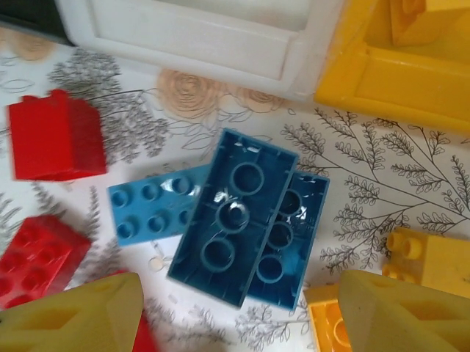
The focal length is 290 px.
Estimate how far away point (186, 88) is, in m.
0.17
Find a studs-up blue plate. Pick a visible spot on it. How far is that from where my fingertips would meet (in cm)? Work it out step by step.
Where the fingertips would meet: pixel (240, 284), depth ≈ 9.3 cm
Studs-up blue plate: pixel (147, 209), depth ≈ 14.4 cm
Forward = object depth - fingertip depth = 14.4 - 9.3 = 5.1 cm
Right of the fingertips ≈ -4.6 cm
Down from the fingertips ≈ -1.9 cm
Straight-line distance = √(forward² + right² + down²) = √(5.1² + (-4.6)² + (-1.9)²) = 7.1 cm
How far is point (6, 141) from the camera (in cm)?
17.5
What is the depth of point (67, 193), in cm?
16.9
